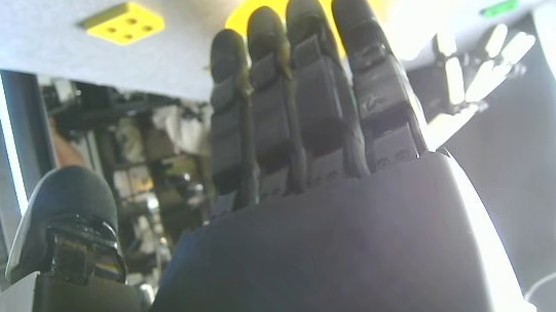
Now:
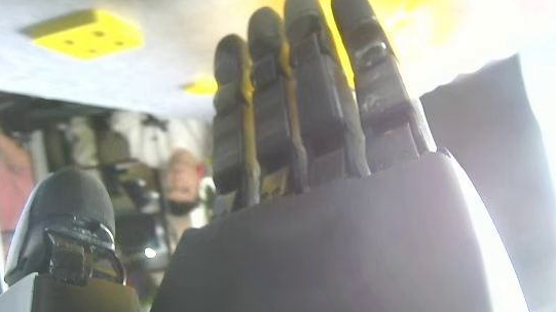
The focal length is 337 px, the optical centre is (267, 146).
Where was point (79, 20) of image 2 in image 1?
[117, 11]
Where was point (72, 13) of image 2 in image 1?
[112, 7]
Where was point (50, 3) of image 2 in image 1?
[97, 0]
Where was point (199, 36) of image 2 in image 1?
[209, 18]
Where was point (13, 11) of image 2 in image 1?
[73, 9]
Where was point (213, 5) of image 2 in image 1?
out of view
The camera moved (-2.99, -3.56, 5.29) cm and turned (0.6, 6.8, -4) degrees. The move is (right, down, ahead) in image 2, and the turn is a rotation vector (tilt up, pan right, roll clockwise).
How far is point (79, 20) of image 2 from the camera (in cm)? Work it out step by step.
Same point in image 1: (117, 11)
Lens distortion: small
With the camera's turn undone = (117, 11) rotated by (-0.6, -6.8, 4) degrees = (78, -5)
Shift in y = -5 - 20 = -25 px
Pixels from centre = -5 - 146 = -151 px
Depth = (focal length * move down - pixels from centre * move ahead) / shift = (337 * (-3.56) - (-151) * 5.29) / (-25) = (-1199.72 - (-798.79)) / (-25) = -400.93 / (-25) = 16.0 cm
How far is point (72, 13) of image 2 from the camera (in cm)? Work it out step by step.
Same point in image 1: (112, 7)
Lens distortion: small
With the camera's turn undone = (112, 7) rotated by (-0.6, -6.8, 4) degrees = (72, -10)
Shift in y = -10 - 13 = -23 px
Pixels from centre = -10 - 146 = -156 px
Depth = (focal length * move down - pixels from centre * move ahead) / shift = (337 * (-3.56) - (-156) * 5.29) / (-23) = (-1199.72 - (-825.24)) / (-23) = -374.48 / (-23) = 16.3 cm
